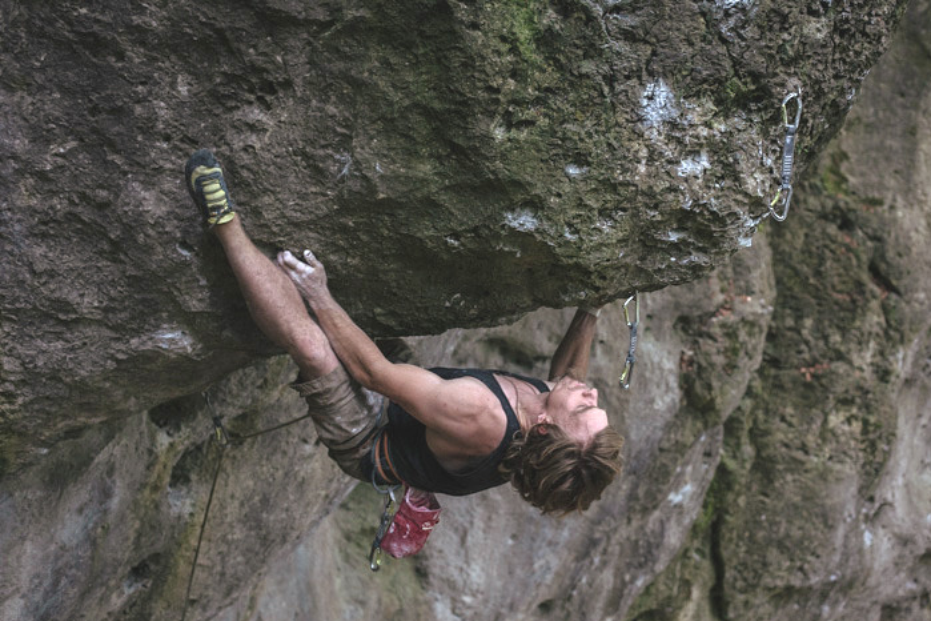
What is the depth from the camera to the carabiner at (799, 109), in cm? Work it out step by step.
Opposite edges: (791, 92), (793, 132)
Real size across the view ≈ 13.3 cm
Size in the image = √((793 - 791)² + (132 - 92)²) = 40 px
Focal length ≈ 970 px
Distance from the camera = focal length × real size / size in the image = 970 × 13.3 / 40 = 322.5 cm
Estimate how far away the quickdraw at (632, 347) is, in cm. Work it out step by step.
Opposite edges: (631, 294), (627, 389)
Real size across the view ≈ 36.8 cm
Size in the image = √((631 - 627)² + (389 - 294)²) = 95 px
Distance from the camera = focal length × real size / size in the image = 970 × 36.8 / 95 = 375.7 cm
